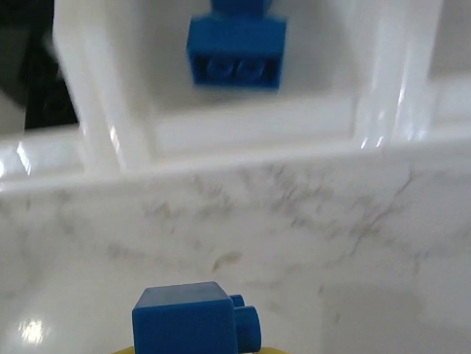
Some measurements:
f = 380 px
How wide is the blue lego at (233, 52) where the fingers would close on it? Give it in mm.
Approximately 46 mm.
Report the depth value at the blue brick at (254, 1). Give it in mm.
Approximately 205 mm.
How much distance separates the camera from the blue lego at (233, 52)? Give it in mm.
Approximately 183 mm.
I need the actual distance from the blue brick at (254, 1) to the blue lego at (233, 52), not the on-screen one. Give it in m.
Approximately 0.045 m.
